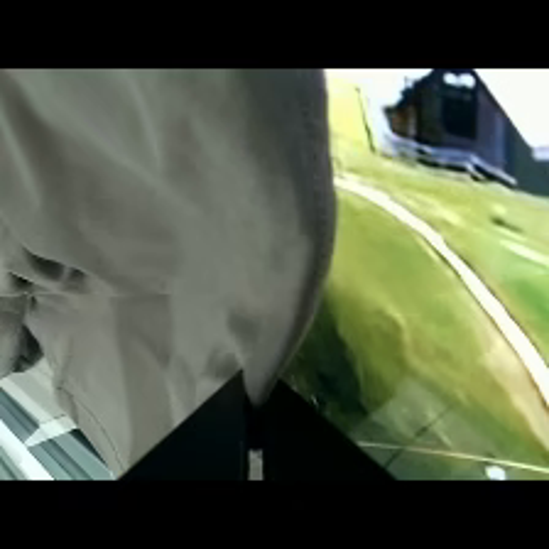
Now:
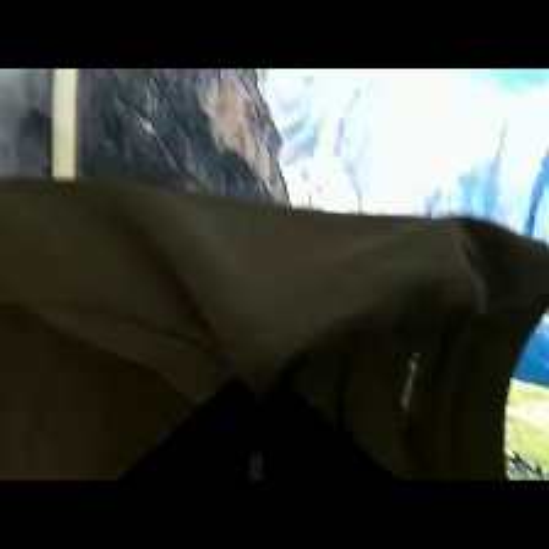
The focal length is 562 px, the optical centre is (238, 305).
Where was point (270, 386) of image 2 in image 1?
on the gripper
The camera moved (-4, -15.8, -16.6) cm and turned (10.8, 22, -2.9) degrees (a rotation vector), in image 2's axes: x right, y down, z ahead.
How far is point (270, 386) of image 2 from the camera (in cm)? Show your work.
In image 1: it moves with the camera, so can't triangulate
Depth by eye ≈ 15.3 cm
